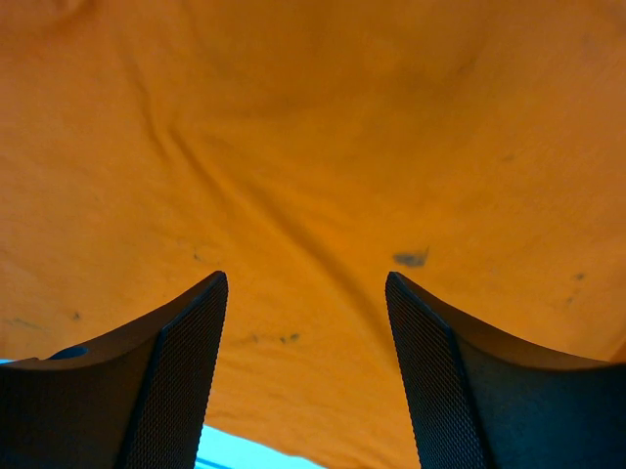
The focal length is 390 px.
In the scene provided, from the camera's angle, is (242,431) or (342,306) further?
(242,431)

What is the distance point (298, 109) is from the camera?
0.200 metres

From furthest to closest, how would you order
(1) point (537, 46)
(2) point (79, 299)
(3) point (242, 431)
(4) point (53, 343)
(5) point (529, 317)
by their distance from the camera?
(3) point (242, 431), (4) point (53, 343), (2) point (79, 299), (5) point (529, 317), (1) point (537, 46)

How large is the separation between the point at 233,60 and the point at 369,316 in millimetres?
183

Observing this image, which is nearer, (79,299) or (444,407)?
(444,407)

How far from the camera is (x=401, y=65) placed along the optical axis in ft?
0.608

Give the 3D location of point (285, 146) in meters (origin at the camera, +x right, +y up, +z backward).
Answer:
(-0.016, 0.050, -0.212)

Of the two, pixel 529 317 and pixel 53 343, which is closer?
pixel 529 317

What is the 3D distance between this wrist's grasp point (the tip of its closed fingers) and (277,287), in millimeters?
119

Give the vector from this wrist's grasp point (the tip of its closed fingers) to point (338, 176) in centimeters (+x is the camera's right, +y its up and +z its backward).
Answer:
(1.7, 5.2, -6.9)

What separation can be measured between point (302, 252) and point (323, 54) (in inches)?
4.63

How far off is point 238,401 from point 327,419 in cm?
8.1

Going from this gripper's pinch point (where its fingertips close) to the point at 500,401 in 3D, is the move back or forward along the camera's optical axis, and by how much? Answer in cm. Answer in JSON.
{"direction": "back", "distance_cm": 8.4}

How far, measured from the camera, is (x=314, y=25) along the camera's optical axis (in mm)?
179

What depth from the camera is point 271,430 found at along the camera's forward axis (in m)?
0.356

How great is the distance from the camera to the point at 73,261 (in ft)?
0.875

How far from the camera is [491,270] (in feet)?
0.795

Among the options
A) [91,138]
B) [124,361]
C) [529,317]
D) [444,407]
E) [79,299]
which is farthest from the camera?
[79,299]

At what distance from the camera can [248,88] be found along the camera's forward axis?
0.197 meters

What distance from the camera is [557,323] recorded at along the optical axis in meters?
0.260

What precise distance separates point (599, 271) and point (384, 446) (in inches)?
9.36

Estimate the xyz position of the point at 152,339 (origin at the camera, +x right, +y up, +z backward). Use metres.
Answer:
(-0.036, -0.023, -0.085)

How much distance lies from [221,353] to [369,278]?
0.449 ft

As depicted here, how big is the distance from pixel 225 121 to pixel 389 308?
13.0 cm

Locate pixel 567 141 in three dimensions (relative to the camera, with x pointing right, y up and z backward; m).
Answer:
(0.132, 0.050, -0.197)

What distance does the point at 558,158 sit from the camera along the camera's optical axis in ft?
0.663

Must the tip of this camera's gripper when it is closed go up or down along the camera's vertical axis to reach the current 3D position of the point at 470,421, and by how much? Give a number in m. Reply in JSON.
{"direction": "down", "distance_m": 0.019}
